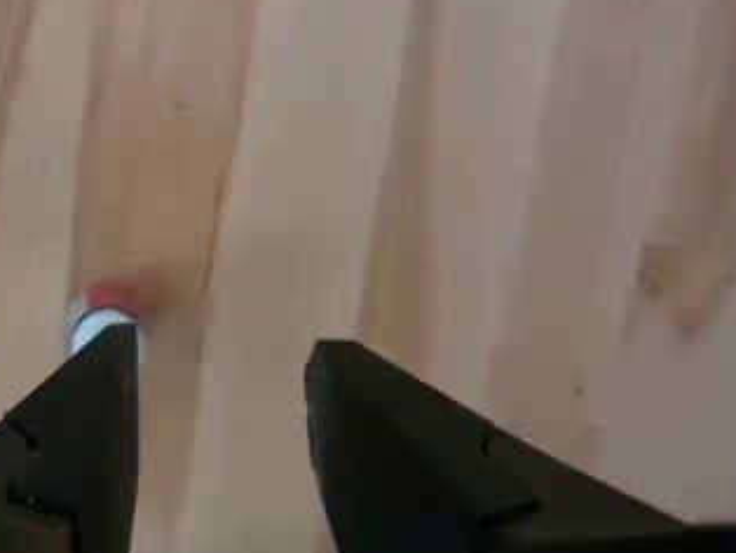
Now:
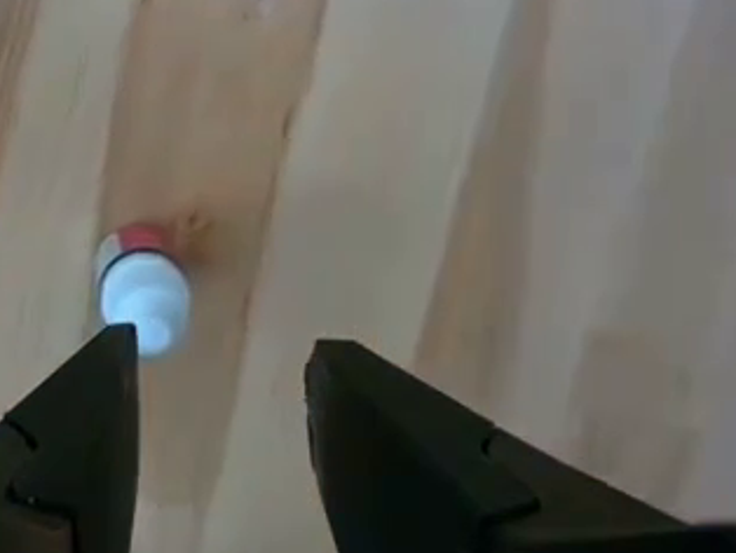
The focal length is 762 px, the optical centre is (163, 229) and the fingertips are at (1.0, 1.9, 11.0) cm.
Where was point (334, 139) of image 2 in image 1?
[262, 201]
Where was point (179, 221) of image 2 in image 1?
[136, 278]
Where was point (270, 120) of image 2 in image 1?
[206, 190]
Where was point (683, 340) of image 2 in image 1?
[575, 350]
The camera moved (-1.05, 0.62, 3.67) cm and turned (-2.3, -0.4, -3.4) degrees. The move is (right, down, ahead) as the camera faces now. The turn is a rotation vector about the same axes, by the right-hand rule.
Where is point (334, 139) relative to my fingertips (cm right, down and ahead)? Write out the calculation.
Same point in image 1: (262, 201)
Lens distortion: small
Without the rotation = (262, 201) rotated by (2.3, 0.4, 3.4) degrees = (270, 176)
Parallax in x = 270 - 334 = -64 px
Pixels from centre = 270 - 163 = 107 px
Depth = (focal length * move right - pixels from centre * move ahead) / parallax = (762 * (-1.05) - 107 * 3.67) / (-64) = (-800.1 - 392.69) / (-64) = -1192.79 / (-64) = 18.6 cm
Right of the camera = (x - centre x) * depth / focal length = (334 - 163) * 18.6 / 762 = 4.2 cm
Down from the camera = (y - centre y) * depth / focal length = (139 - 229) * 18.6 / 762 = -2.2 cm
Offset = (right, down, depth) - fingertips = (4.2, -2.2, 18.6) - (1.0, 1.9, 11.0) = (3.2, -4.1, 7.6) cm
Is that point where the fingertips would close? no
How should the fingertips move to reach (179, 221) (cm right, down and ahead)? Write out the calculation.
Same point in image 1: (136, 278)
Lens distortion: small
Without the rotation = (136, 278) rotated by (2.3, 0.4, 3.4) degrees = (139, 246)
Parallax in x = 139 - 179 = -40 px
Pixels from centre = 139 - 163 = -24 px
Depth = (focal length * move right - pixels from centre * move ahead) / parallax = (762 * (-1.05) - (-24) * 3.67) / (-40) = (-800.1 - (-88.08)) / (-40) = -712.02 / (-40) = 17.8 cm
Right of the camera = (x - centre x) * depth / focal length = (179 - 163) * 17.8 / 762 = 0.4 cm
Down from the camera = (y - centre y) * depth / focal length = (221 - 229) * 17.8 / 762 = -0.2 cm
Offset = (right, down, depth) - fingertips = (0.4, -0.2, 17.8) - (1.0, 1.9, 11.0) = (-0.6, -2.1, 6.8) cm
Is that point where the fingertips would close? no
